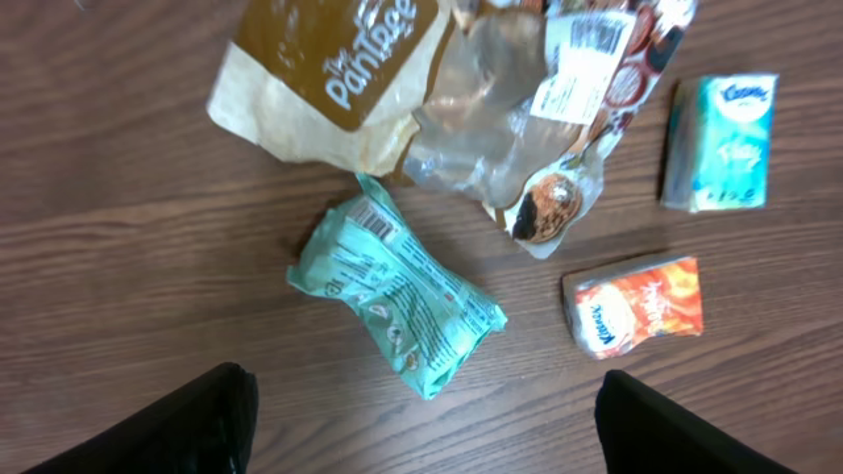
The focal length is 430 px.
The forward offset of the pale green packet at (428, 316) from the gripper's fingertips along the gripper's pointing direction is 12.9cm.
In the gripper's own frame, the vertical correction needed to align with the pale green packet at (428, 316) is 7.5cm down.
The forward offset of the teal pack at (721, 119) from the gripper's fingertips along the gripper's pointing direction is 16.3cm.
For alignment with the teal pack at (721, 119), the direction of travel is right.
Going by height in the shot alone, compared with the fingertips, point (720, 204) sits higher.
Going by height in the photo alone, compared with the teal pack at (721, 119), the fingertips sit lower.
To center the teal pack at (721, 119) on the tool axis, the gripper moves 16.1cm right and 2.9cm up.
